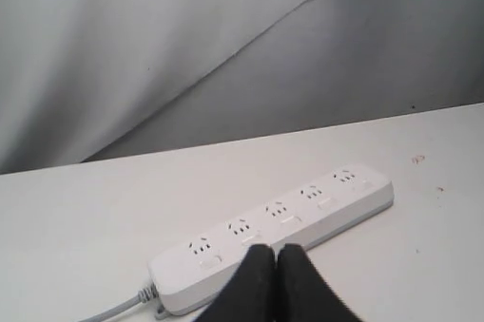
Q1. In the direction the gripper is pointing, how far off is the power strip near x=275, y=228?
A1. That'd be 29.4 cm.

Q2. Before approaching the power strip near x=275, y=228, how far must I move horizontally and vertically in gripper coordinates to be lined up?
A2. The gripper should go 0.7 cm to the right and 13.2 cm down.

